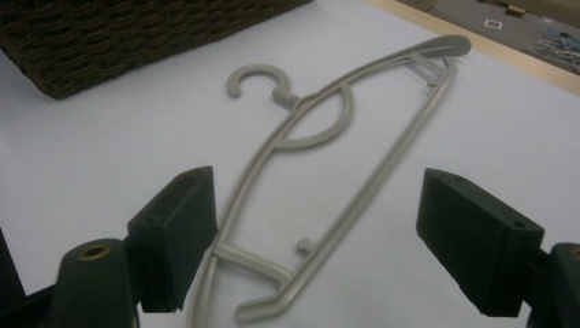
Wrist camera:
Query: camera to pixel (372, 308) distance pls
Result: approximately 182 millimeters
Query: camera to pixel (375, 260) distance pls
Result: approximately 201 millimeters
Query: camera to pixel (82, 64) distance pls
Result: approximately 284 millimeters
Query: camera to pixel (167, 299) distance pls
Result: approximately 69 millimeters
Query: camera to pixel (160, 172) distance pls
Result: approximately 240 millimeters
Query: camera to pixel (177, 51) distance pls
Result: approximately 341 millimeters
